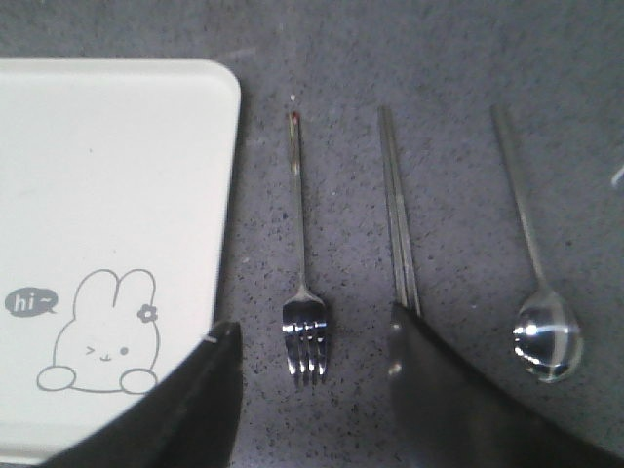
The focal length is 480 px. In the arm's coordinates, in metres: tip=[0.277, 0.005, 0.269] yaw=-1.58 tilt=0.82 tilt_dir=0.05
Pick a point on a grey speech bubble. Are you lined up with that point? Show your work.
Grey speech bubble: pixel (26, 301)
Spot straight below the gripper: (340, 414)
Offset right in the image ~ -0.184 m
Offset up in the image ~ 0.065 m
Image right, in the arm's axes = (cos(yaw), sin(yaw)) = (cos(-1.58), sin(-1.58)) = (-0.009, -1.000)
Image up, in the arm's axes = (-sin(yaw), cos(yaw)) = (1.000, -0.009)
Move = offset right * image right + offset up * image up = -0.184 * (-0.009, -1.000) + 0.065 * (1.000, -0.009) = (0.067, 0.183) m
Target = tip + move = (0.277, 0.005) + (0.067, 0.183) = (0.344, 0.188) m
Distance to move = sqrt(0.067**2 + 0.183**2) = 0.195 m
Lined up (within 0.02 m)? 0.195 >= 0.02, so no
